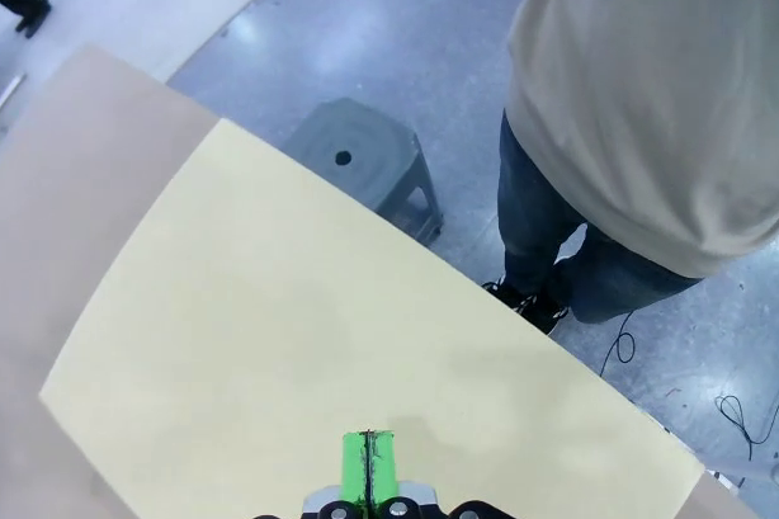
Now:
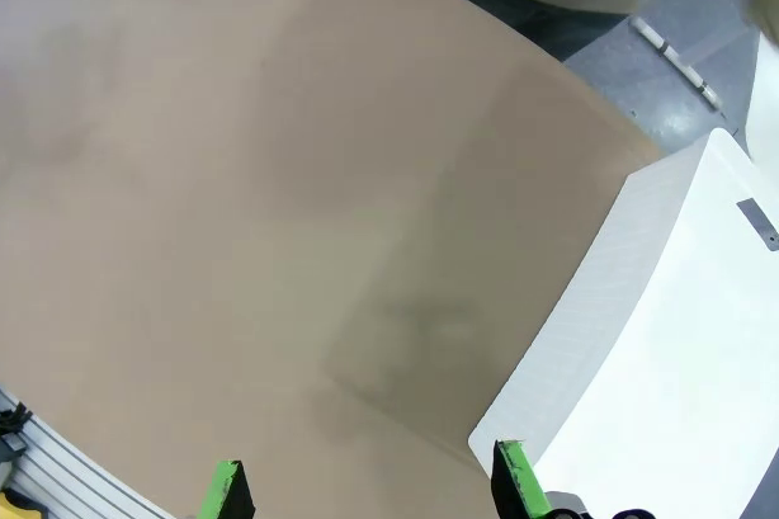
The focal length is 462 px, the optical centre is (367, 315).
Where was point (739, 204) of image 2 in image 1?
out of view
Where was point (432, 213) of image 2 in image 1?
out of view
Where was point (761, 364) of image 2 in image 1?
out of view
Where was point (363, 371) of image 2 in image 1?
out of view
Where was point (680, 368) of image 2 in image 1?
out of view
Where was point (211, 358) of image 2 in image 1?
out of view
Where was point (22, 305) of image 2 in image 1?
out of view
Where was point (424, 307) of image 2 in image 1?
out of view
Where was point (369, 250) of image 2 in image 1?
out of view
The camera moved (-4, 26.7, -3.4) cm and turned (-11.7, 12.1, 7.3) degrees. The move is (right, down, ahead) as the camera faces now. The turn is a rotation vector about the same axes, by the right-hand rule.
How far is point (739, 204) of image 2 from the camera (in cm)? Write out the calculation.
Match in image 1: out of view, so can't triangulate
Depth by eye ≈ 26.3 cm
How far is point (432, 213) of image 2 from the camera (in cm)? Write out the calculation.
Match in image 1: out of view, so can't triangulate
Depth by eye ≈ 38.2 cm
